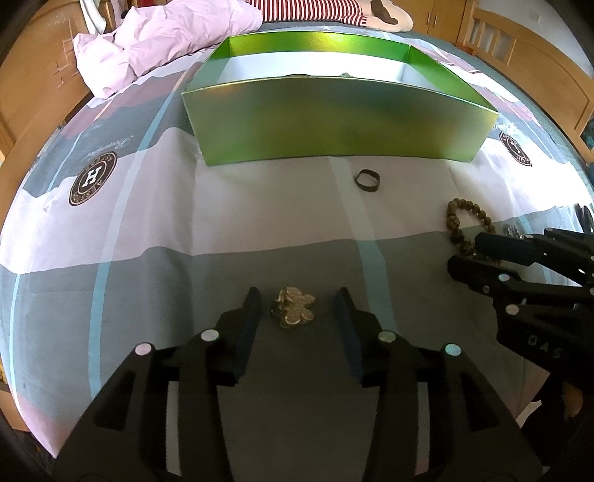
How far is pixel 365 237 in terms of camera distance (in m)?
0.146

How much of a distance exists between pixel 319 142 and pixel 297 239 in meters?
0.081

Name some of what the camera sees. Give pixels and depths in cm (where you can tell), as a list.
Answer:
- green box [334,122]: 15.2 cm
- dark ring [367,181]
- bracelet [456,222]
- pink duvet [156,44]

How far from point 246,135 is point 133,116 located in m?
0.248

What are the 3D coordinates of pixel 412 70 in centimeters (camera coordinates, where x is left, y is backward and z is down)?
(-17.7, -24.7, -25.1)

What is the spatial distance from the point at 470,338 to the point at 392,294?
0.229ft

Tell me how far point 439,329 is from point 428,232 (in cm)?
7.0

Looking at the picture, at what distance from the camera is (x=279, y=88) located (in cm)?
12.4

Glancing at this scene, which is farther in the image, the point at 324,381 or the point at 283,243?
the point at 283,243

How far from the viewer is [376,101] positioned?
0.445ft

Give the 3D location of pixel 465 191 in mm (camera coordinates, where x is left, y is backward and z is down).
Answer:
(-158, -169, -41)

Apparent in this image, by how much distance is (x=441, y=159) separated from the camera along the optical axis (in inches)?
7.36

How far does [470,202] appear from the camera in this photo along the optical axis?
15.8cm

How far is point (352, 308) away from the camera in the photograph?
0.096m

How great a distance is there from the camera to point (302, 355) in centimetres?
11.0

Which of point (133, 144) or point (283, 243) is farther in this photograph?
point (133, 144)

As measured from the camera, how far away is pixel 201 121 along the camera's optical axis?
0.450 feet

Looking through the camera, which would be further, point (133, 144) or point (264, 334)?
point (133, 144)
